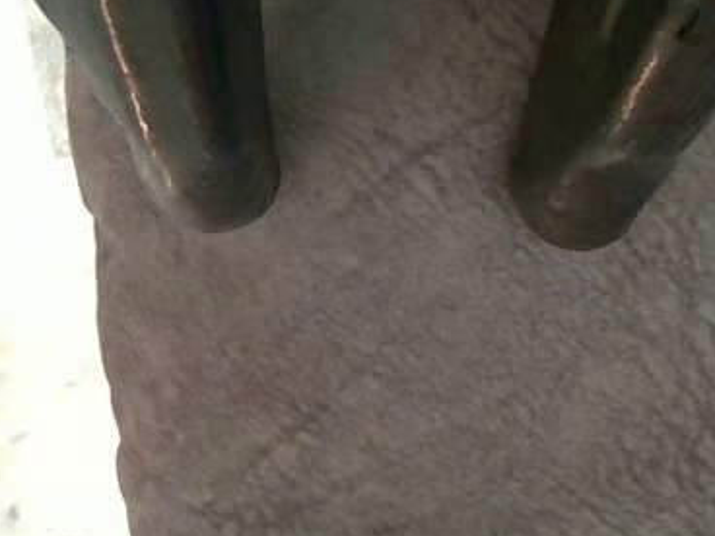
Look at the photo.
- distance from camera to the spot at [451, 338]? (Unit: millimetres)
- The depth is 103 mm.
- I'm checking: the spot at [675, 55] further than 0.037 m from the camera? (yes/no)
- yes
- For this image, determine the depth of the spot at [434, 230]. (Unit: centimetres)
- Depth: 10.2 cm.
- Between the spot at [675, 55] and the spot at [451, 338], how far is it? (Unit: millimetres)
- Around 52 mm, point to point.
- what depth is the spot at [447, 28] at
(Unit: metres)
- About 0.100 m from the camera.
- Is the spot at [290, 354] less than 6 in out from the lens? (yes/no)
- yes
